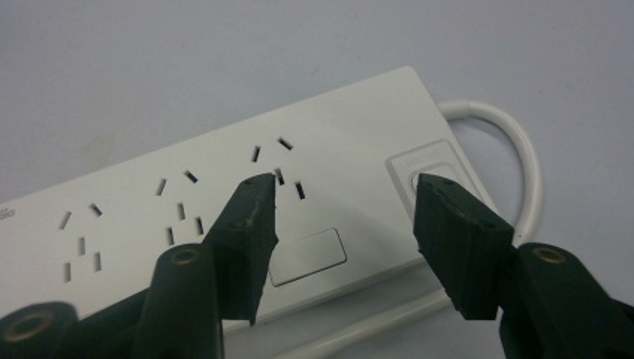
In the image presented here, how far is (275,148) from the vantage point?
144mm

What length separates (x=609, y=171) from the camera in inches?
5.92

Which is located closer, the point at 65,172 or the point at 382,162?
the point at 382,162

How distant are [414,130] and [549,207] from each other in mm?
72

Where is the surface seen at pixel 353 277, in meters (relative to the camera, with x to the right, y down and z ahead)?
(0.014, 0.036, 0.120)

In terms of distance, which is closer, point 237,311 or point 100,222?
point 237,311

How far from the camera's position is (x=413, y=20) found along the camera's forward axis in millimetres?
197

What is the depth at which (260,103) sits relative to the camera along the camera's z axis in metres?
0.184

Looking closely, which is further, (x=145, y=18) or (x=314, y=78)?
(x=145, y=18)

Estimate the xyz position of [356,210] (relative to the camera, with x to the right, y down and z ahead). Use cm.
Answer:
(1.6, 1.2, 13.0)

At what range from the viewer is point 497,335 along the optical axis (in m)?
0.130

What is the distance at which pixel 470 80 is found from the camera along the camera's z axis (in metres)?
0.177

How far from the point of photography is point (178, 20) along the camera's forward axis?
0.217 meters

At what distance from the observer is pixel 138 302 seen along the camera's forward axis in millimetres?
63

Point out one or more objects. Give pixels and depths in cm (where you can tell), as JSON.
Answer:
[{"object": "strip", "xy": [150, 217], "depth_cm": 13.7}, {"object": "round switch", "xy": [434, 171]}]

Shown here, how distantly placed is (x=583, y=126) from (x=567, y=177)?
3.1 cm

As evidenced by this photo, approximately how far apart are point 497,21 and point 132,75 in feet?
0.733

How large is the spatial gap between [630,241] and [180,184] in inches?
7.68
